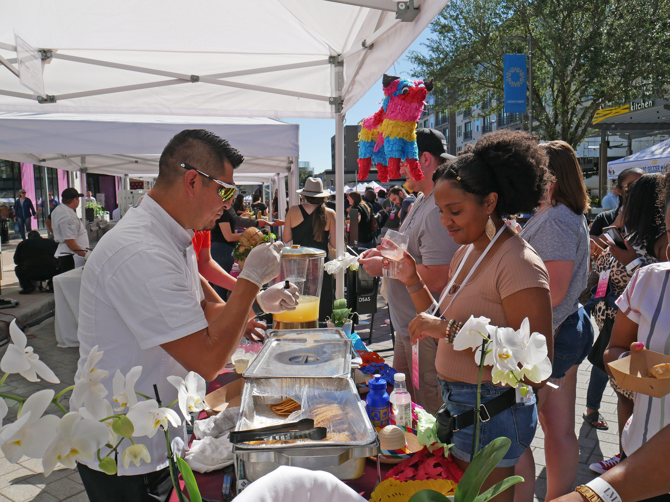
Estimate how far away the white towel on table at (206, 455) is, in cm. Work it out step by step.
Edges: (184, 457), (233, 457)
Real size ≈ 16.1 cm
Size in the image = 233 − 184 = 49 px
Focal length ≈ 460 px
Distance from the camera = focal length × real size ÷ size in the image = 460 × 16.1 ÷ 49 = 151.1 cm
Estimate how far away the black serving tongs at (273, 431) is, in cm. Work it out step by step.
Edges: (230, 432), (326, 428)
Real size ≈ 26.4 cm
Size in the image = √((326 − 230)² + (432 − 428)²) = 96 px
Distance from the camera = focal length × real size ÷ size in the image = 460 × 26.4 ÷ 96 = 126.5 cm
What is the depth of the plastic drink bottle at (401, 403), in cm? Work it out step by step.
Edges: (399, 372), (400, 425)
Real size ≈ 20.3 cm
Size in the image = √((400 − 399)² + (425 − 372)²) = 53 px
Distance from the camera = focal length × real size ÷ size in the image = 460 × 20.3 ÷ 53 = 176.2 cm
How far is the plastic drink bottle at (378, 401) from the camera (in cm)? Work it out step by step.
Edges: (377, 374), (378, 426)
Real size ≈ 19.8 cm
Size in the image = √((378 − 377)² + (426 − 374)²) = 52 px
Distance from the camera = focal length × real size ÷ size in the image = 460 × 19.8 ÷ 52 = 175.2 cm
